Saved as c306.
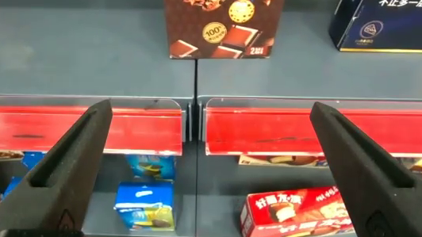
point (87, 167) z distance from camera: 0.090 m
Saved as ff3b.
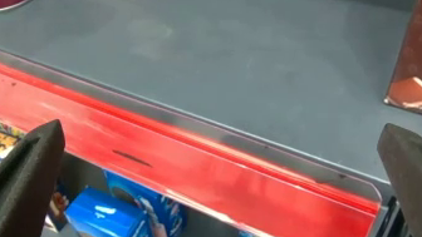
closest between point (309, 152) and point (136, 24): point (309, 152)
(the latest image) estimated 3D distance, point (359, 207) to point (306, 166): 0.030 m
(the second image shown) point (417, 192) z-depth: 0.102 m
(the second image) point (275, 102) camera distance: 0.220 m
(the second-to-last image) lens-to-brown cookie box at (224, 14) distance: 0.207 m
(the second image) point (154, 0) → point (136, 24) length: 0.030 m
